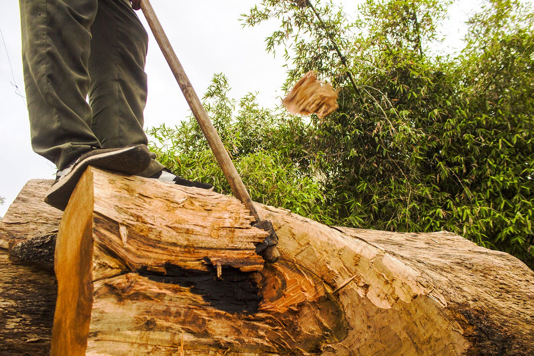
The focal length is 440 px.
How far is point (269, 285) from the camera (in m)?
1.010
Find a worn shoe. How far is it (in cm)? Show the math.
Location: (101, 161)
Edge pixels: (44, 197), (147, 147)
Size in pixels = √((147 - 44)² + (197 - 147)²) = 114 px
True size ≈ 24.0 cm
Distance = focal length × true size / size in pixels = 440 × 24.0 / 114 = 92.6 cm
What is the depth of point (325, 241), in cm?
108.4
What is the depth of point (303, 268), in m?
1.054
